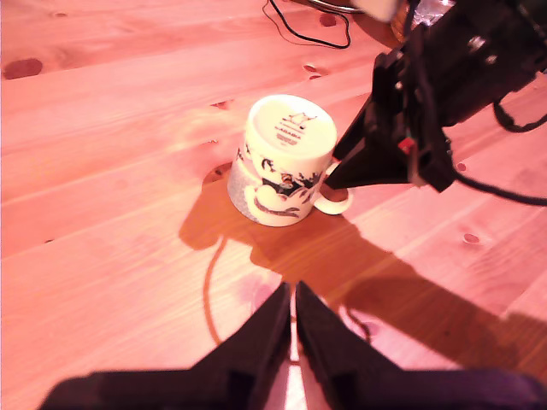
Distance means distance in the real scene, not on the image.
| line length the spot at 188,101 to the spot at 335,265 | 23.0cm |
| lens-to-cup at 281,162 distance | 28.5cm |
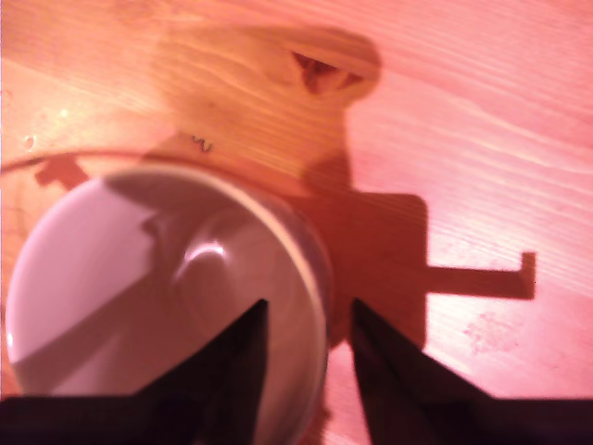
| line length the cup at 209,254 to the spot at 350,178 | 6.7cm |
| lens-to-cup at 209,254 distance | 17.7cm |
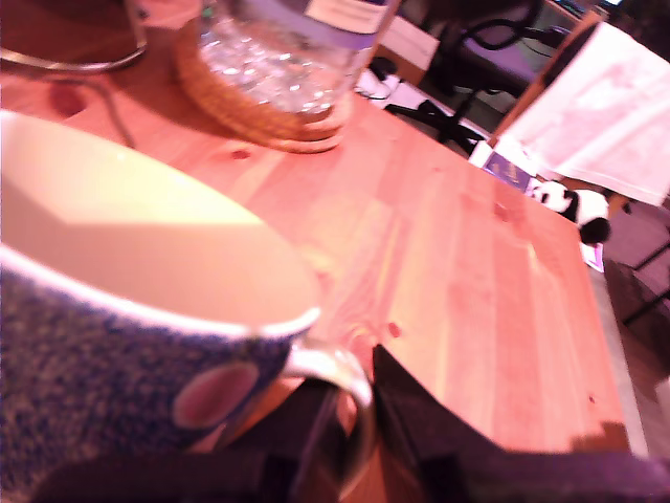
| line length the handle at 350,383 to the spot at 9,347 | 6.4cm |
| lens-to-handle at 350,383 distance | 10.5cm |
